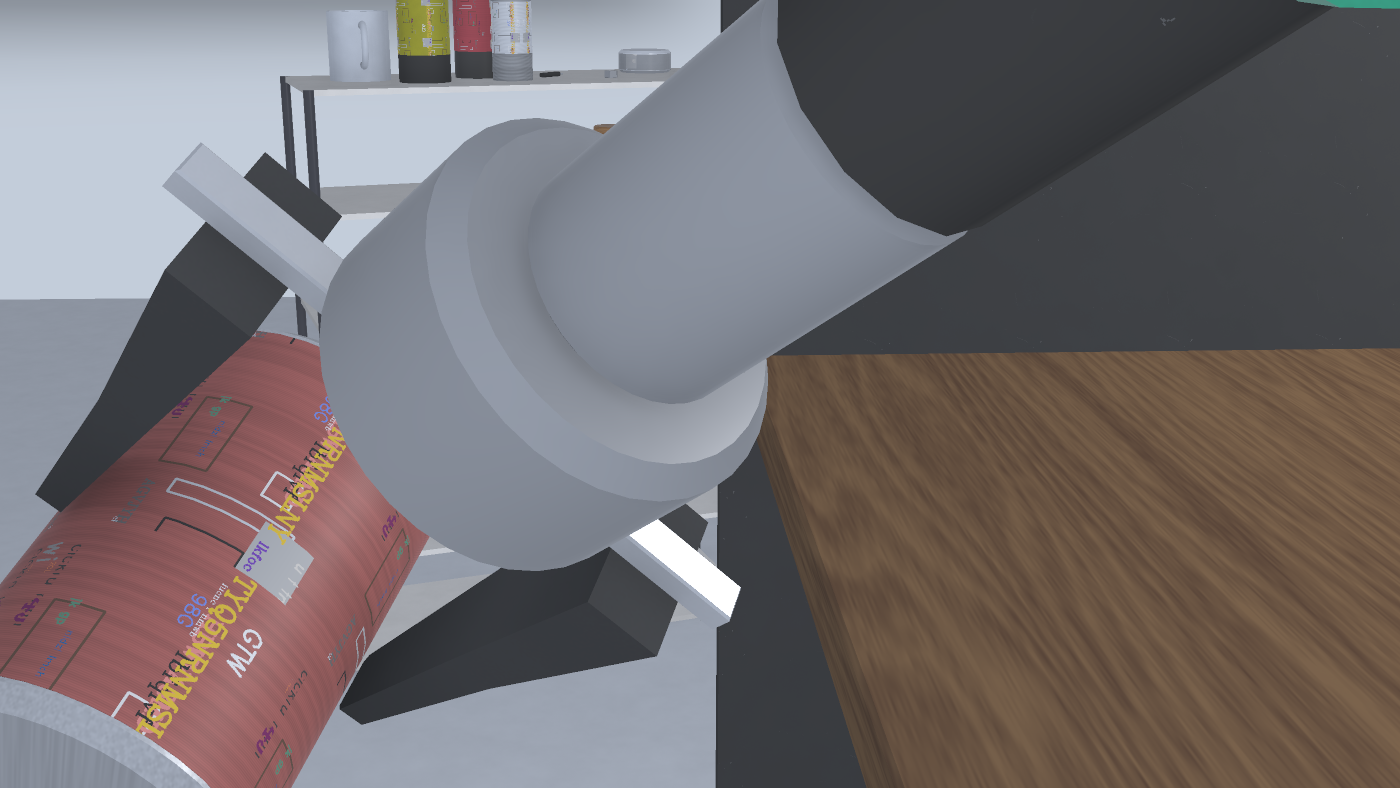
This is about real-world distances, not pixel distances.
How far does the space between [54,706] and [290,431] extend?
0.08 metres

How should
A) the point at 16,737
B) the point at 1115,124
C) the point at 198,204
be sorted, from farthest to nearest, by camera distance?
the point at 16,737
the point at 198,204
the point at 1115,124

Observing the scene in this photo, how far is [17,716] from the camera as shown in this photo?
28.1cm

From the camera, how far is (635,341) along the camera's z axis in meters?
0.22

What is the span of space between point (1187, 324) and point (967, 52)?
85.7 centimetres

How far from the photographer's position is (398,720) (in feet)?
7.15

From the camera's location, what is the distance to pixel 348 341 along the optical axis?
23.5 cm

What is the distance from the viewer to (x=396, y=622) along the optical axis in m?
2.48

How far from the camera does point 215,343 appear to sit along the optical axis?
0.828ft

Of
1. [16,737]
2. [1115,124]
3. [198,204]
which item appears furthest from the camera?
[16,737]

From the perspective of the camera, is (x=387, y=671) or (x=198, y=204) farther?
(x=387, y=671)

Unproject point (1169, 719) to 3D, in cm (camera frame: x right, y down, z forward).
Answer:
(14.5, 10.1, 46.9)

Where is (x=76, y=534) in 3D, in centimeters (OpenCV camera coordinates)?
(-12.7, 2.9, 31.0)

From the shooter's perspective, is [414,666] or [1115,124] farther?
[414,666]

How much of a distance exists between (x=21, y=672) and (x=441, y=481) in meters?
0.11

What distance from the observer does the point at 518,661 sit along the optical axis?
0.30 meters

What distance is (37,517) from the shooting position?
297.4 cm

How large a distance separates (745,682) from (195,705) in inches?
30.00

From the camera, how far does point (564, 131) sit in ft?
0.80

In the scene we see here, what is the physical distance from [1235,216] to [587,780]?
52.11 inches

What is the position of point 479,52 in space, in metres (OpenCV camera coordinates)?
(-0.334, -0.517, 2.299)

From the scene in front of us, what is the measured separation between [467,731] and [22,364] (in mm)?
2532

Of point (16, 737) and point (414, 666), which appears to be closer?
point (16, 737)
